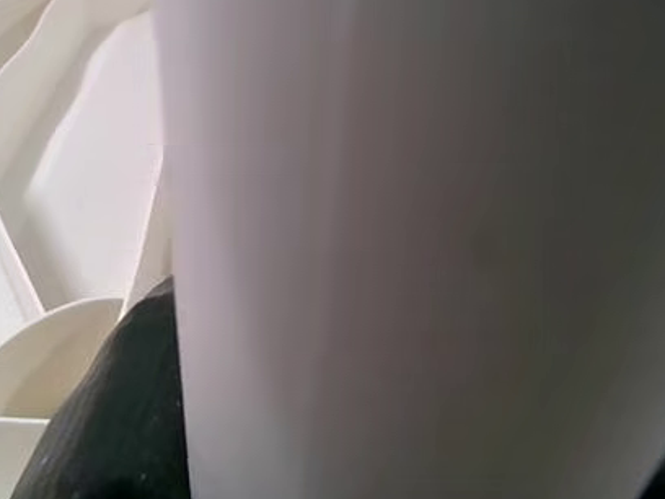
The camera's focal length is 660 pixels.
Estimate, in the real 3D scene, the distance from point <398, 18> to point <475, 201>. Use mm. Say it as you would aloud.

fourteen millimetres

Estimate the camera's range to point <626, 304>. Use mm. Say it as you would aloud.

fifty-four millimetres

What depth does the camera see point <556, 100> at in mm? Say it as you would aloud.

forty-four millimetres

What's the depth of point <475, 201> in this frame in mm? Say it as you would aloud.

forty-seven millimetres

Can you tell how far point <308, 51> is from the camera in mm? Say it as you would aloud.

forty-four millimetres

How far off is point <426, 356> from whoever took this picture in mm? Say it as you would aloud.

fifty-four millimetres

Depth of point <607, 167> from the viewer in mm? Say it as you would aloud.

forty-seven millimetres

